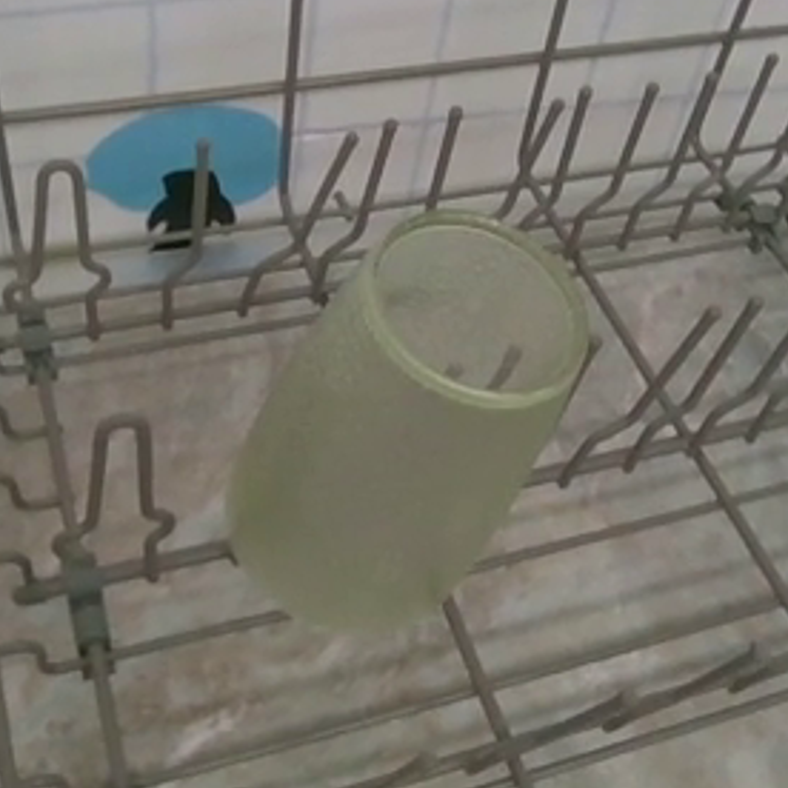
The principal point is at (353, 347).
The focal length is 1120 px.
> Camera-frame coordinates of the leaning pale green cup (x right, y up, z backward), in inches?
(0.5, -0.6, -10.2)
